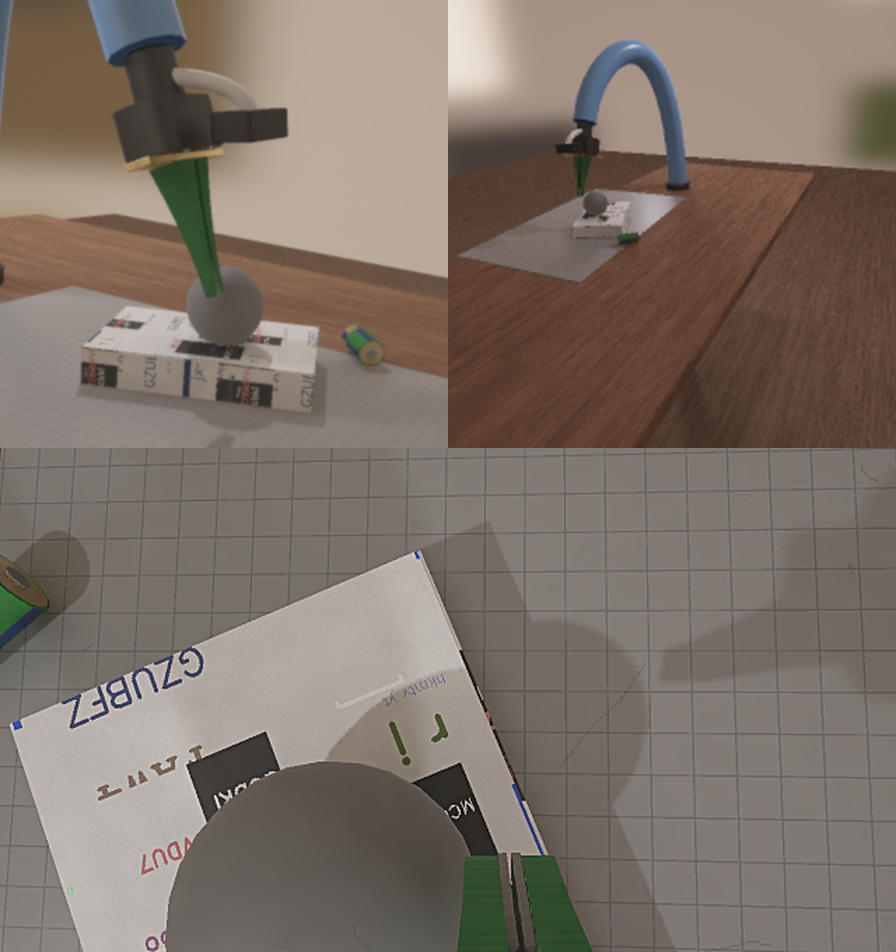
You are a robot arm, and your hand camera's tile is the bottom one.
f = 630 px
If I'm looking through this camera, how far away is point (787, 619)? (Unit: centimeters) 20.2
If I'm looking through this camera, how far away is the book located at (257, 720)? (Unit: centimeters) 17.9
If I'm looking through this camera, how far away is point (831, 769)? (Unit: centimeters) 19.7
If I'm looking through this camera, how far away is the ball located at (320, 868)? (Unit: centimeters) 11.1
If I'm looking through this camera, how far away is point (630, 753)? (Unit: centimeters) 20.2
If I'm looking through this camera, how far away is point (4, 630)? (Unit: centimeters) 20.5
